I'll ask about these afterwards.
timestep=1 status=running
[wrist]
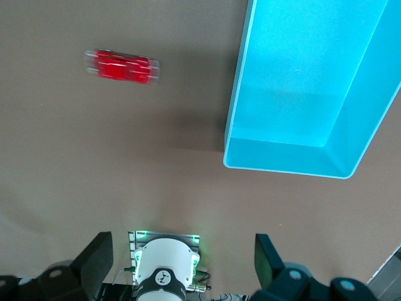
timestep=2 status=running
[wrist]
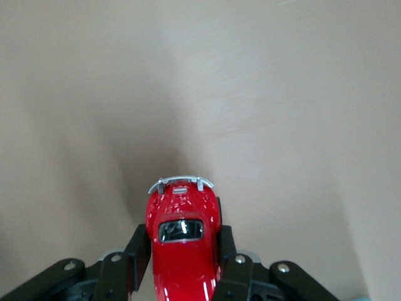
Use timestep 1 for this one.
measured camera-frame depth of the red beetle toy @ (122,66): 416 mm
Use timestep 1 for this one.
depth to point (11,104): 475 mm
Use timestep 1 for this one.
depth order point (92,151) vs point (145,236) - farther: point (145,236)
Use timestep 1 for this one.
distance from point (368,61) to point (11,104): 668 mm
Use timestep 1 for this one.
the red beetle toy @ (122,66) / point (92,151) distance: 213 mm
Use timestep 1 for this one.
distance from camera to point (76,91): 462 mm
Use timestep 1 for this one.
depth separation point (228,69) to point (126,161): 103 mm
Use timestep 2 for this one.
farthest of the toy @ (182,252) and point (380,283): point (380,283)
